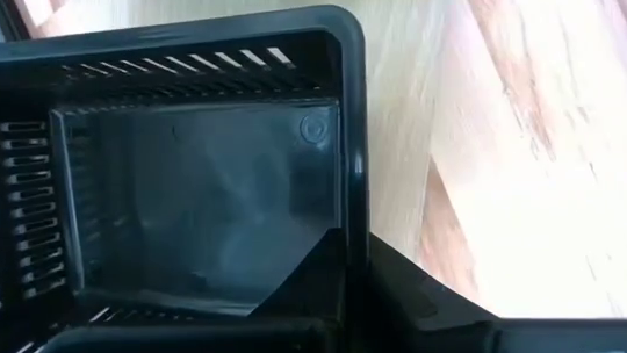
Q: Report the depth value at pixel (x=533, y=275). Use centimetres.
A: Roughly 18.0 cm.
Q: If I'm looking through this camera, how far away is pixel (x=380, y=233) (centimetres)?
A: About 17.8 cm.
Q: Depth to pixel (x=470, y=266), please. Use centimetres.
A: Approximately 18.9 cm.
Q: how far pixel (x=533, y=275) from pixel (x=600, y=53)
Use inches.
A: Roughly 4.1 in in a straight line.
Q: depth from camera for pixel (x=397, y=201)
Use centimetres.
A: Maybe 17.3 cm.
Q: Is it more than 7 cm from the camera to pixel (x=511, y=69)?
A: yes
